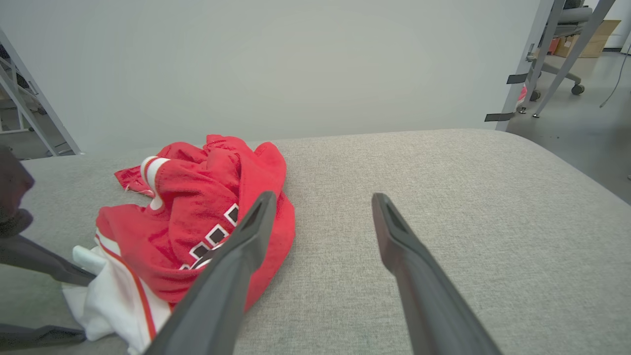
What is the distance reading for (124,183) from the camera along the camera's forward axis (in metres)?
0.288

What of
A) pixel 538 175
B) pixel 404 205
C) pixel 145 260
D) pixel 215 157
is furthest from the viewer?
pixel 538 175

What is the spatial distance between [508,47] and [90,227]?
30.52 inches

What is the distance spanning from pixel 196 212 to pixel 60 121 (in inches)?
32.00

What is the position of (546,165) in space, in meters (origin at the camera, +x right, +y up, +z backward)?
(0.297, 0.015, -0.299)

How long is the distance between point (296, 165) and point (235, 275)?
25.2cm

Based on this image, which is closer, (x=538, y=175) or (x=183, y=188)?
(x=183, y=188)

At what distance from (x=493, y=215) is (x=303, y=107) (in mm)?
469

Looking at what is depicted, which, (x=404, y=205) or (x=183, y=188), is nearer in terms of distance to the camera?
(x=183, y=188)

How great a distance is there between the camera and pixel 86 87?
1.903ft

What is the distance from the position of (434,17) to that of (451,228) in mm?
467

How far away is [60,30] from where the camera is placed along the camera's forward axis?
1.646 feet

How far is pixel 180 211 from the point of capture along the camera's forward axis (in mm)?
163

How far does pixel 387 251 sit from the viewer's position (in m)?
0.083

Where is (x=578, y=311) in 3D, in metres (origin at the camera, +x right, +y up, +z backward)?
(0.179, -0.091, -0.152)

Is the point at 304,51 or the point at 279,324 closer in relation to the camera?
the point at 279,324

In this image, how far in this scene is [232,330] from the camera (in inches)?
2.55

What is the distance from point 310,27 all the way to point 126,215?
475 mm

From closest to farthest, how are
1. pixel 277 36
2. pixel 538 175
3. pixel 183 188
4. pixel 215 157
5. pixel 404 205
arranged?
pixel 183 188, pixel 215 157, pixel 404 205, pixel 538 175, pixel 277 36

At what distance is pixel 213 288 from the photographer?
6.3 centimetres

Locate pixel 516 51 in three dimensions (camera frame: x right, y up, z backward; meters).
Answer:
(0.440, 0.274, -0.508)

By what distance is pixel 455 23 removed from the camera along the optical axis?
0.481m

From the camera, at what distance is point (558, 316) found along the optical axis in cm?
15.1
